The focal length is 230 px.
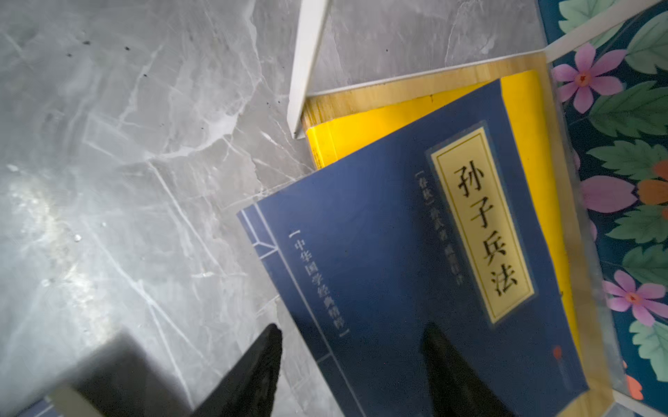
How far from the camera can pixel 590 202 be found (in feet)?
0.862

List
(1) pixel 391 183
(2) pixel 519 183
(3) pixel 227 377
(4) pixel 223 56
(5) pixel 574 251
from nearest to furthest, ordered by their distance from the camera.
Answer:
(3) pixel 227 377 < (1) pixel 391 183 < (2) pixel 519 183 < (4) pixel 223 56 < (5) pixel 574 251

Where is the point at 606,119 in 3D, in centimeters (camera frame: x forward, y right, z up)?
(22.9, 25.8, 7.7)

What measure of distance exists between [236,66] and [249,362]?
0.487ft

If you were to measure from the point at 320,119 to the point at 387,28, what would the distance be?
115mm

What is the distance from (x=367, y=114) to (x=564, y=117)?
0.855 feet

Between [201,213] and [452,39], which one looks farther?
[452,39]

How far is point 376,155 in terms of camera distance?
0.099 m

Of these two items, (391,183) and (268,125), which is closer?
(391,183)

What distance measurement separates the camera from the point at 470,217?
0.370ft

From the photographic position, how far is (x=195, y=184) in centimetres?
13.6

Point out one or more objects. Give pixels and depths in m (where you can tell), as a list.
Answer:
- yellow book [380,122]: 0.119 m
- navy book [416,252]

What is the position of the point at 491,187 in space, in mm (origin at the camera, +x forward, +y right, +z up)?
(116, 73, 7)

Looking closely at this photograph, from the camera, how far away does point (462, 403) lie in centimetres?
6.0

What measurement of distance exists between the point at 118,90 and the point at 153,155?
0.115ft

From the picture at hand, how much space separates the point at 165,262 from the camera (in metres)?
0.131

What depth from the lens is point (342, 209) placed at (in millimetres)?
95

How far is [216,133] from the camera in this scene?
140 mm
